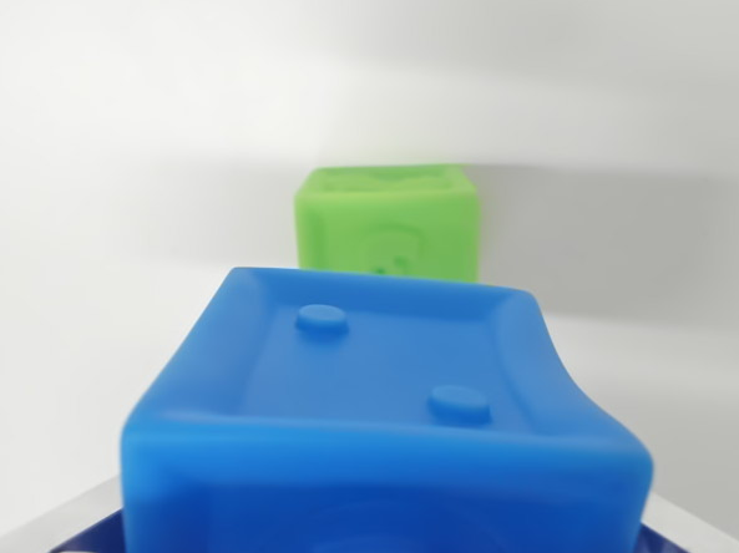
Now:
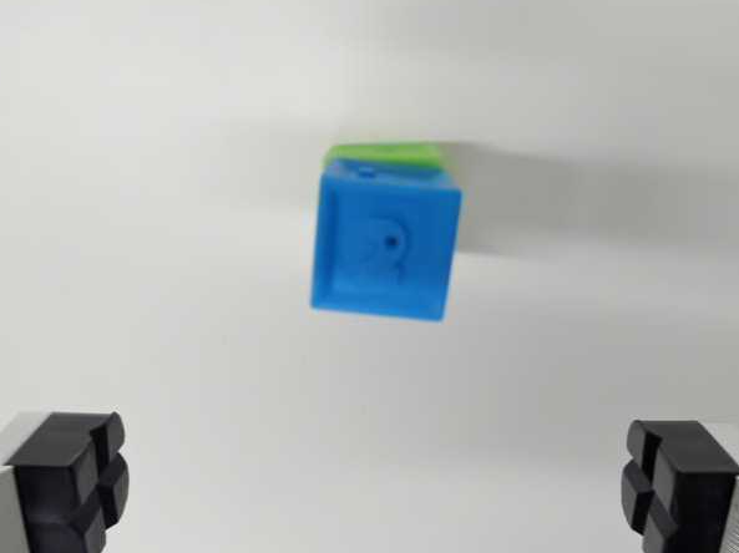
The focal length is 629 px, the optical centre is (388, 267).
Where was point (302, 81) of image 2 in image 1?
[267, 77]
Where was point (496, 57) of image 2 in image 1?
[553, 42]
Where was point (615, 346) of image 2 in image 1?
[707, 445]
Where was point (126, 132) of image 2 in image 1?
[14, 152]
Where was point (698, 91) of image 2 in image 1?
out of view
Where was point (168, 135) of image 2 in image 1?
[75, 155]
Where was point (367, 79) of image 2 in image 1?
[362, 74]
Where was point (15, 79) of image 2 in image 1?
out of view
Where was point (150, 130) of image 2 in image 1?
[48, 148]
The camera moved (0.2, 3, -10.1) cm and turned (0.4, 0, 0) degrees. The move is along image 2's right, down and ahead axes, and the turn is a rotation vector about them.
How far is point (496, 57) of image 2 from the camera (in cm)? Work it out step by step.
Match in image 1: (553, 42)
Lens distortion: small
Corrected for the turn = (553, 42) rotated by (-0.4, 0, 0) degrees = (553, 47)
Parallax in x = 553 - 496 = 57 px
Pixels from centre = 553 - 388 = 165 px
Depth = (focal length * move right - pixels from centre * move ahead) / parallax = (629 * 0.2 - 165 * (-10.1)) / 57 = (125.8 - (-1666.5)) / 57 = 1792.3 / 57 = 31.4 cm
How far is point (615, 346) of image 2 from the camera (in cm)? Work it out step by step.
Match in image 1: (707, 445)
Lens distortion: small
Corrected for the turn = (707, 445) rotated by (-0.4, 0, 0) degrees = (708, 450)
Parallax in y = 450 - 346 = 104 px
Pixels from centre = 450 - 267 = 183 px
Depth = (focal length * move down - pixels from centre * move ahead) / parallax = (629 * 3 - 183 * (-10.1)) / 104 = (1887 - (-1848.3)) / 104 = 3735.3 / 104 = 35.9 cm
